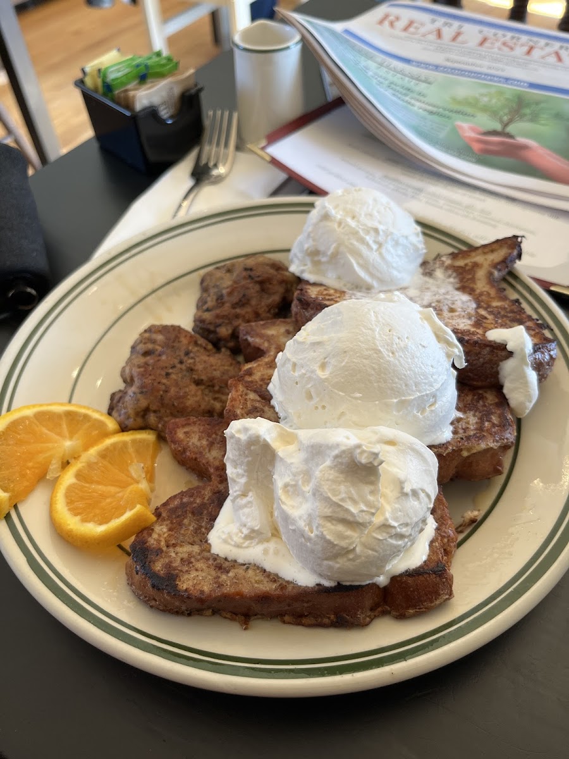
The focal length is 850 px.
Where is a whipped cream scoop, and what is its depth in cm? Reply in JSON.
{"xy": [326, 502], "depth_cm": 30.0}
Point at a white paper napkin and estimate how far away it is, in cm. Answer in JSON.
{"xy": [207, 198], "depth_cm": 51.1}
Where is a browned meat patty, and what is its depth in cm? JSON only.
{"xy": [171, 379], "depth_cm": 40.2}
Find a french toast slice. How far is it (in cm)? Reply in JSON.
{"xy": [249, 586], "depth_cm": 32.7}
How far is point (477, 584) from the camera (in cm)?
32.9
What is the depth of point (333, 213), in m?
0.412
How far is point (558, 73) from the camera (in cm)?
54.3
